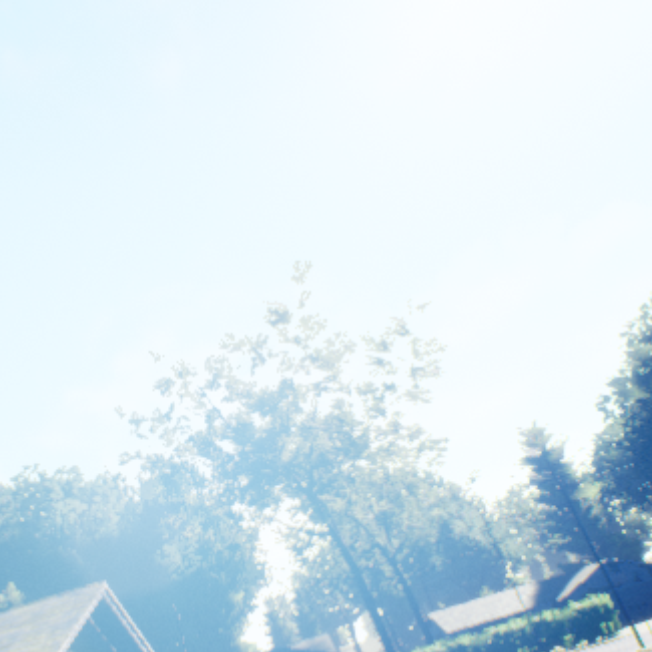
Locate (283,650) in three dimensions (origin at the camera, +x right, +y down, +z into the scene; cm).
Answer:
(-405, 3046, 5656)

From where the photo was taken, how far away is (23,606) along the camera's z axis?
9.84m

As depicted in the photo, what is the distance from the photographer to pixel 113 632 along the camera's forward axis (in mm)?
11211

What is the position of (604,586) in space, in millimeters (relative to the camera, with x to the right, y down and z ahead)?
(25621, 25321, 64150)

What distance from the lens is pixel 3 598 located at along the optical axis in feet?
179

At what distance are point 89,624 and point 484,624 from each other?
64.5m

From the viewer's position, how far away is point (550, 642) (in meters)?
52.2

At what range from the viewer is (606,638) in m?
50.9

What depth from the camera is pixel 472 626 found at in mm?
66027

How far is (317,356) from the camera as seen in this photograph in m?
34.1

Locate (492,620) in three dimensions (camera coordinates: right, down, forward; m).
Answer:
(16.41, 30.58, 66.44)

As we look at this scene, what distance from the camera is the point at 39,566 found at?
222 feet

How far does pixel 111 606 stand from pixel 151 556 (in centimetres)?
6826

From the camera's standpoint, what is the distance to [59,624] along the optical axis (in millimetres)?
8083
